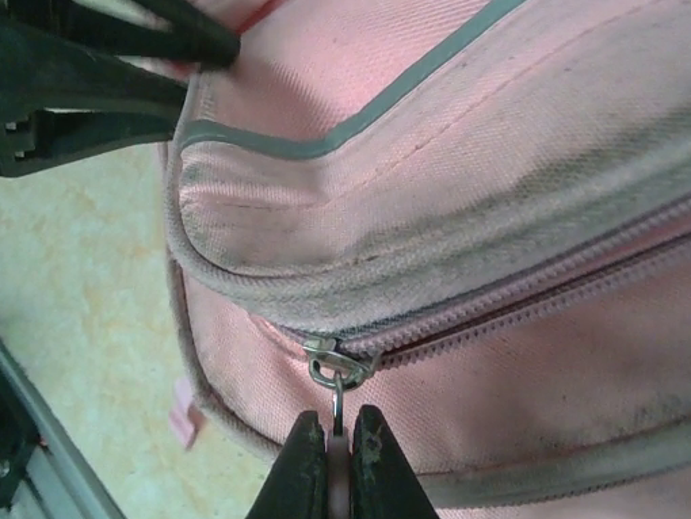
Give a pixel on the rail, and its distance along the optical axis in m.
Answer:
[35,393], 0.415 m

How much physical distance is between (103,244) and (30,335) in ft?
0.372

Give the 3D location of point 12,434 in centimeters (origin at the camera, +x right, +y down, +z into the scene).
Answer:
(-25.5, 13.4, 40.4)

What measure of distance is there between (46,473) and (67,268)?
0.503ft

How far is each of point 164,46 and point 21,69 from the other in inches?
2.17

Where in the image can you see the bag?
(518, 125)

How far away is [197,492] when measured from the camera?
11.85 inches

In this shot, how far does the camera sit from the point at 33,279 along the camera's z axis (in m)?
0.451

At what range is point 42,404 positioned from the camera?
1.337 ft

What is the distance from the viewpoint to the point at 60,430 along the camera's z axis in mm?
388

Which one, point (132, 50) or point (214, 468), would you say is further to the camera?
point (214, 468)

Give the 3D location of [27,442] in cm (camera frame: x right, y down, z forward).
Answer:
(-24.0, 13.8, 39.8)

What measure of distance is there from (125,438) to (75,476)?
6.2cm

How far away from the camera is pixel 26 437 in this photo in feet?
1.307

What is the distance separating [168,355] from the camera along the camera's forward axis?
0.336 meters

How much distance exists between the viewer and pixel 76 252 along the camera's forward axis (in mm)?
419

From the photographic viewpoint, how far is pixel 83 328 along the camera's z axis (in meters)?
0.395

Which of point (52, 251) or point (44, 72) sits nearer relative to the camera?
point (44, 72)
